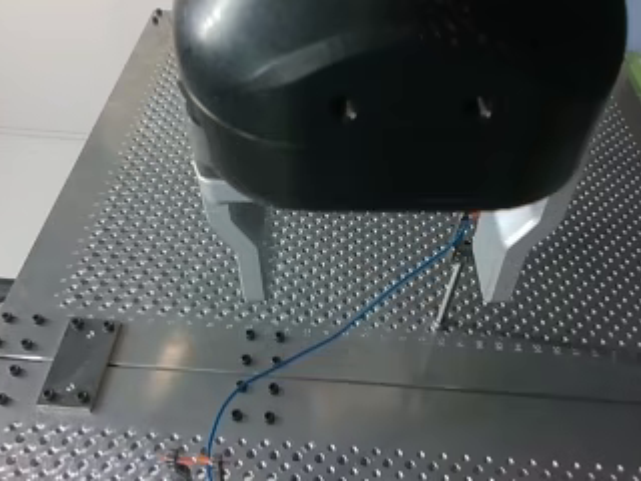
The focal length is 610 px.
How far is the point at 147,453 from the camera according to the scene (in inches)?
20.73

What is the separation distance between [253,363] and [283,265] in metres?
0.13

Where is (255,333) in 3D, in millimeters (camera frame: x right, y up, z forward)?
(-66, -95, 619)

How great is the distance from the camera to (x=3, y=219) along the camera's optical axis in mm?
1617

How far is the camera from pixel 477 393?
0.58 meters

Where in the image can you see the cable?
(333,337)

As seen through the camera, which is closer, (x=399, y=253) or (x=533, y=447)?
(x=533, y=447)

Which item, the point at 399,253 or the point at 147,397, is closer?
the point at 147,397

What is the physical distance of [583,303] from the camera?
670mm

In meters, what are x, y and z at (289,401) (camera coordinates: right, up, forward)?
(-0.029, -0.152, 0.568)

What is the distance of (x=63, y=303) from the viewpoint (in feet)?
2.08

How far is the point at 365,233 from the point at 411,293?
0.10 metres

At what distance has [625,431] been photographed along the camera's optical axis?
1.851 feet

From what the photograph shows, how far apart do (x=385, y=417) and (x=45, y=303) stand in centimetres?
36.5

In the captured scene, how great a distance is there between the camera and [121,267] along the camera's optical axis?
0.67 metres

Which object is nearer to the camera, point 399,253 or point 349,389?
point 349,389

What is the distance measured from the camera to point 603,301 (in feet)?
2.21

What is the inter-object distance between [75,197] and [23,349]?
219 millimetres
